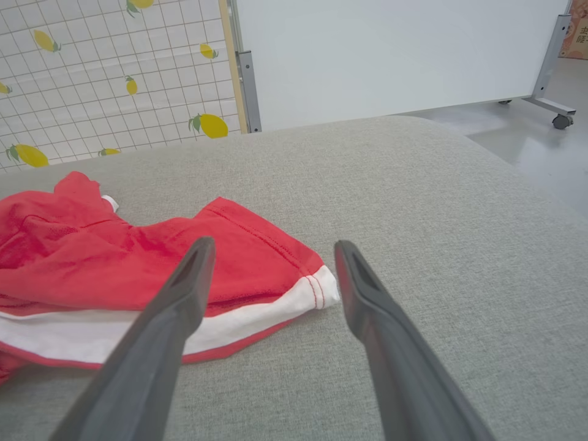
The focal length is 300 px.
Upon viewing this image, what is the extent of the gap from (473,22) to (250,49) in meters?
0.74

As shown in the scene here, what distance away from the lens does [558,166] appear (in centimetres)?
105.5

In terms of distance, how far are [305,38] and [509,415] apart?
1.05 m

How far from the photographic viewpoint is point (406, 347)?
70 millimetres

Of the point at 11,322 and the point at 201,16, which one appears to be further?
the point at 201,16

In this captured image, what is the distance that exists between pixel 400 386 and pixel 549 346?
0.18 meters

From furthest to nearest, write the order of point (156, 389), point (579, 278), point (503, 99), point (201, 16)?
point (503, 99) → point (201, 16) → point (579, 278) → point (156, 389)

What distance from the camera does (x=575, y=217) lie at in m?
0.28

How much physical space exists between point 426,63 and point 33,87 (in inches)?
48.83

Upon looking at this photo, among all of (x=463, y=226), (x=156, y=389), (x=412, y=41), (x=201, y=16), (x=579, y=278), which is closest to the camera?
(x=156, y=389)

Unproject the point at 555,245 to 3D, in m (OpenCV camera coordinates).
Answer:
(0.203, 0.020, 0.251)

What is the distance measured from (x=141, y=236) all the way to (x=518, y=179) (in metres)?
0.37

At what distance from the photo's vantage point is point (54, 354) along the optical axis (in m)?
0.17

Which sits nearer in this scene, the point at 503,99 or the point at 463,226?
the point at 463,226

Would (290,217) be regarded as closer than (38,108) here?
Yes

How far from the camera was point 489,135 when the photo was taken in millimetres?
1270

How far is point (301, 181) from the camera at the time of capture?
0.34 m

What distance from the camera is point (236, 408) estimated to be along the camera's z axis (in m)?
0.17

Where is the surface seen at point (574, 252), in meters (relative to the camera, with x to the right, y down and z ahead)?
(0.212, 0.024, 0.245)

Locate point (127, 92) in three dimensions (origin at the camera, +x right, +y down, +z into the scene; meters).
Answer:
(-0.477, -0.367, 0.821)

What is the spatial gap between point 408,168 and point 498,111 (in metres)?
1.40

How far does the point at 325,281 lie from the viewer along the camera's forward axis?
202mm

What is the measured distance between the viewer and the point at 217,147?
17.09 inches
